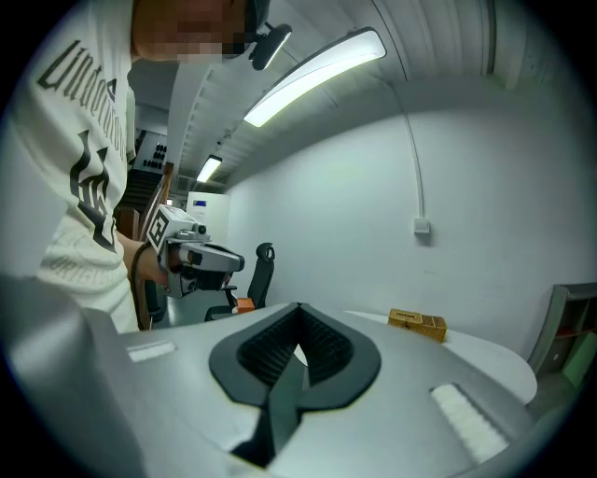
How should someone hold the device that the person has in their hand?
Firmly, without knocking its camera
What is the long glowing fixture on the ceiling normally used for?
Lighting the room
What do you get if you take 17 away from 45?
28
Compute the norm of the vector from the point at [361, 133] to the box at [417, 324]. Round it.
4ft.
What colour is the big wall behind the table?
White
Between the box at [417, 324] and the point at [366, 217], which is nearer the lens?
The box at [417, 324].
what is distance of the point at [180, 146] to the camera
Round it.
5ft.
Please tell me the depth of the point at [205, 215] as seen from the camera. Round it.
9ft.
